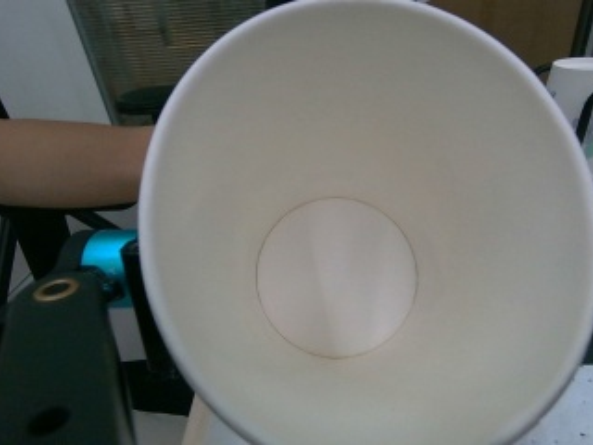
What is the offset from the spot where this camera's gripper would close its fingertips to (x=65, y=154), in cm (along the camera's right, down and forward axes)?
(-23.6, -7.1, 28.7)

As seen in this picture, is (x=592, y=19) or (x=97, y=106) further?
(x=97, y=106)

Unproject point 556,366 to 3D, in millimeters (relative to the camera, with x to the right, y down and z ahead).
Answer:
(41, 23, 60)

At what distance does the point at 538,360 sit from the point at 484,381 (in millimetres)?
11

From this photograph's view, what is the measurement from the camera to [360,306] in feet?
0.362

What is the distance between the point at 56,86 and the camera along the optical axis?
251.0 cm

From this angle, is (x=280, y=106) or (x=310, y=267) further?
(x=310, y=267)

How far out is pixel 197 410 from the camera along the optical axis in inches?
9.24

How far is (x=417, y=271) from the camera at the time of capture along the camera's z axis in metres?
0.109

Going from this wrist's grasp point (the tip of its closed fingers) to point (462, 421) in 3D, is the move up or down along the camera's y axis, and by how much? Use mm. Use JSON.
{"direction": "down", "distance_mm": 26}

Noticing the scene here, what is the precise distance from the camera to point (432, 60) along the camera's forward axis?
7.5cm

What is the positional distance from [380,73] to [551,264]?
0.160 ft

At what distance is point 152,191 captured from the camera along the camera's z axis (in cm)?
6.7

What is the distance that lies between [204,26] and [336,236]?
2654 mm

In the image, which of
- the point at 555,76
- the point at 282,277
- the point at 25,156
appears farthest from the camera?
the point at 25,156

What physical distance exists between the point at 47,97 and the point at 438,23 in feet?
9.735

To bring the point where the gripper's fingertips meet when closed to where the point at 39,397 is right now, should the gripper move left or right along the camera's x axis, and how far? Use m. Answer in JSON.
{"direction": "left", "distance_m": 0.048}

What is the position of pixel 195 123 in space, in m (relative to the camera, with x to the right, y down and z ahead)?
(-0.018, -0.017, 0.072)

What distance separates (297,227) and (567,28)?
6.431 feet

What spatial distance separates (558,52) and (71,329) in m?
2.036

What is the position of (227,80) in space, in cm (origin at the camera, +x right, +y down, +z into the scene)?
(-1.2, -2.5, 7.3)

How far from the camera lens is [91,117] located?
2.623 m

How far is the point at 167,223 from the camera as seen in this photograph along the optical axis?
0.069 metres

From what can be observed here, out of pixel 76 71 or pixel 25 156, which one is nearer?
pixel 25 156

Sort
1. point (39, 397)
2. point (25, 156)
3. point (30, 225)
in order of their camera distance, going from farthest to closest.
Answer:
point (30, 225) → point (25, 156) → point (39, 397)

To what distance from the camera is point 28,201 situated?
424 mm

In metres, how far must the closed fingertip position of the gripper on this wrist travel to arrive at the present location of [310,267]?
0.015
